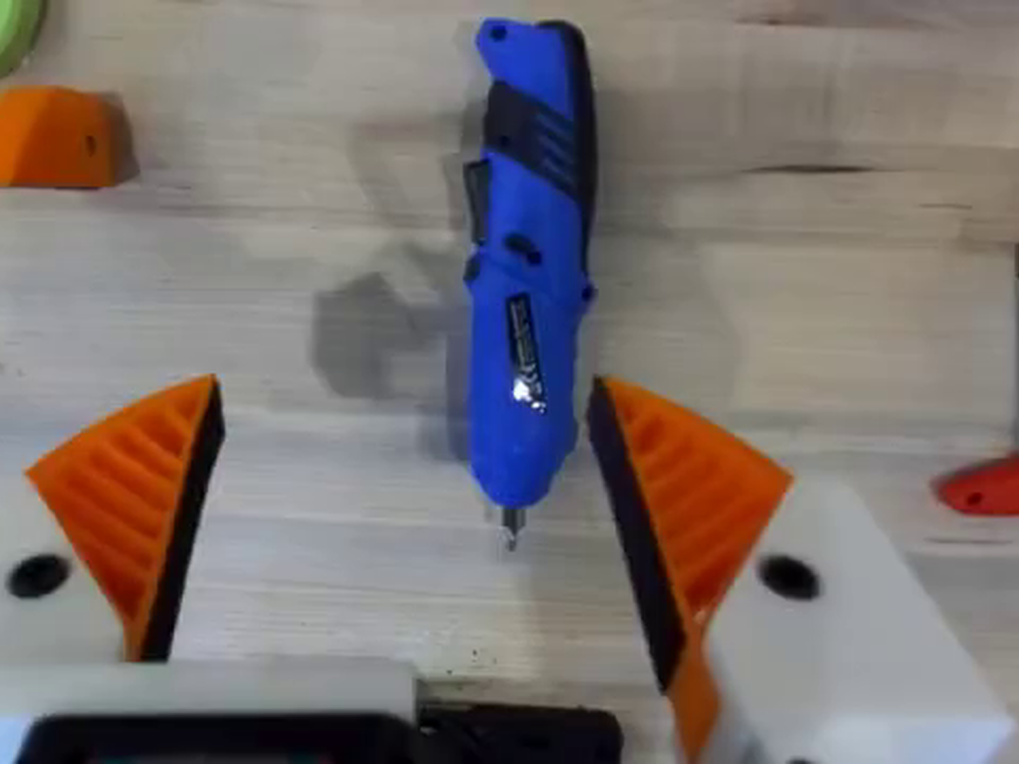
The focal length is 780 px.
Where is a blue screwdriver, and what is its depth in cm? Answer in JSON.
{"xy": [533, 170], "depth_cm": 30.9}
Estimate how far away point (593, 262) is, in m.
0.353
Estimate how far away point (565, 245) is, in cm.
31.5
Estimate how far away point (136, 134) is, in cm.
34.6
